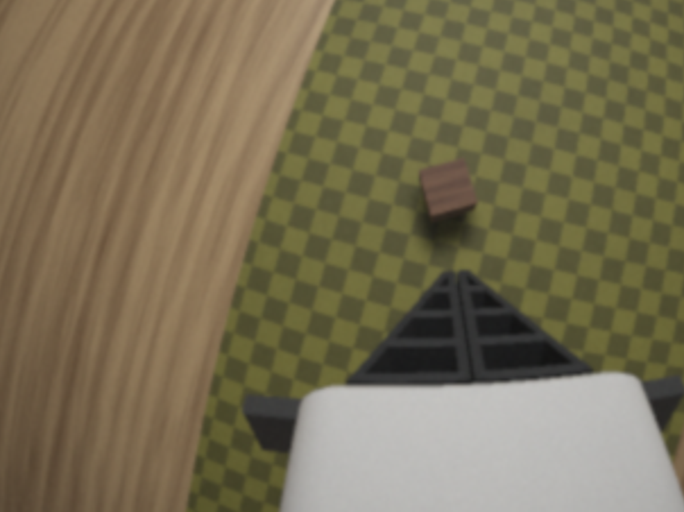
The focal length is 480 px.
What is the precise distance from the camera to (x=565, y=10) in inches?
7.97

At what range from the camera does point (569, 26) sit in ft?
0.661

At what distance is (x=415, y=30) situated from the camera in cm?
21.6

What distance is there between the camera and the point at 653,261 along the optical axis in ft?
0.612

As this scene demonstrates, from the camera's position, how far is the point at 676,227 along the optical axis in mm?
185

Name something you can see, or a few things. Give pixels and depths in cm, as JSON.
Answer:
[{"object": "block", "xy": [447, 189], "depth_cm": 18.7}]

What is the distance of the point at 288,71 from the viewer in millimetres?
228

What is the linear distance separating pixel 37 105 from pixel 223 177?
0.509 ft

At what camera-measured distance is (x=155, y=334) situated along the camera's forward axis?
0.229 m

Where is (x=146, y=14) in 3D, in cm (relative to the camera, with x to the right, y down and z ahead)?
(-12.6, -13.9, 25.0)

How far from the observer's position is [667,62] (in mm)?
190

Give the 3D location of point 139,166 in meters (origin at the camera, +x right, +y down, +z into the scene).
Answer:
(-0.110, -0.044, 0.239)
